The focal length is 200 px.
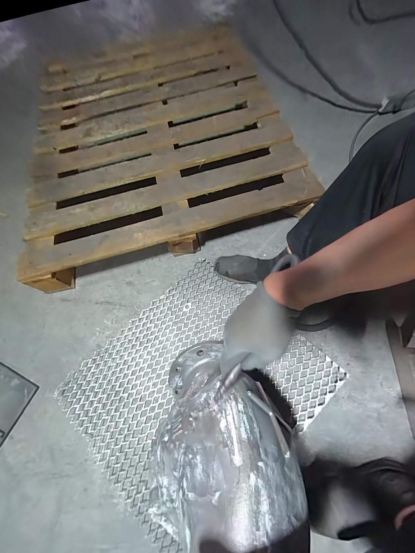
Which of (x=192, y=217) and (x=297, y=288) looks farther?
(x=192, y=217)

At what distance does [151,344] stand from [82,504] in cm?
40.5

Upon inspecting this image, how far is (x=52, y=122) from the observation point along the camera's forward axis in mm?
875

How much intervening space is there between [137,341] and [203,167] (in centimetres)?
66.2

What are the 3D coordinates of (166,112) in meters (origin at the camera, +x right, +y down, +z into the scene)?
(-0.182, -0.730, 0.904)

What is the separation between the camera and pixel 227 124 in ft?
2.872

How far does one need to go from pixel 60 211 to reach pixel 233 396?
78.5cm

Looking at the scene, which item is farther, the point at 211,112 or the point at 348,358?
the point at 211,112

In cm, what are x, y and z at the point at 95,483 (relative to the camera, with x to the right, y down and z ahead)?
(-28.8, 53.1, 52.1)

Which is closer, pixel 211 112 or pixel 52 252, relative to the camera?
pixel 52 252

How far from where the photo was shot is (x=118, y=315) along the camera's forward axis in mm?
685

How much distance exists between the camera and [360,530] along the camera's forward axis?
443mm

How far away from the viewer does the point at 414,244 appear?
0.804 ft

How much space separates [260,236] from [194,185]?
30.6 cm

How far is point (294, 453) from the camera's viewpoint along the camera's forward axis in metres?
0.335

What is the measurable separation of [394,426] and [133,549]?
71.6 centimetres

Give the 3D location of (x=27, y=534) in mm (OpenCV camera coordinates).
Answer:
(-433, 623, 490)

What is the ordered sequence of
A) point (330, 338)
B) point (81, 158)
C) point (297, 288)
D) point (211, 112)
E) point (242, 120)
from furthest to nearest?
point (211, 112)
point (242, 120)
point (81, 158)
point (330, 338)
point (297, 288)

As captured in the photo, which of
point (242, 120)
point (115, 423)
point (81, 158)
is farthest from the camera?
point (242, 120)

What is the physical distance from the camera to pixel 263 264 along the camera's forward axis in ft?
2.078

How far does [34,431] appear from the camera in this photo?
1.856ft

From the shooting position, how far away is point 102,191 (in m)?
0.740

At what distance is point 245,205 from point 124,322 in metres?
0.556
